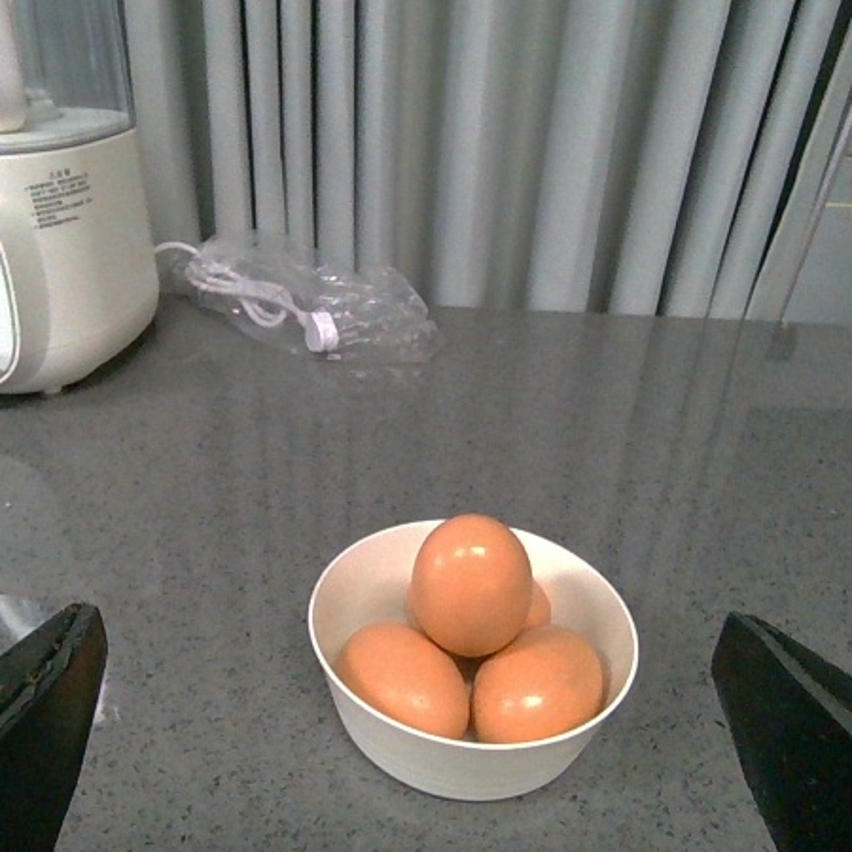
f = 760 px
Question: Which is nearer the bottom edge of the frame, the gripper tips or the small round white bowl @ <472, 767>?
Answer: the small round white bowl @ <472, 767>

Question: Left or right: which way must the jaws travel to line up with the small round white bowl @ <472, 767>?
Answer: right

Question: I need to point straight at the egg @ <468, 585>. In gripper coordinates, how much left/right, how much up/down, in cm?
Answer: right: 3.5 centimeters; down: 9.1 centimeters

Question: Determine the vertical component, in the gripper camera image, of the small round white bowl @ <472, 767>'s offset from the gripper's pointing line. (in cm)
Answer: down: 13.2 centimeters

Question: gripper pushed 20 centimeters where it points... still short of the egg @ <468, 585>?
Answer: no

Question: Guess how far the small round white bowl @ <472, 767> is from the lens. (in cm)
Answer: 23.7 centimeters

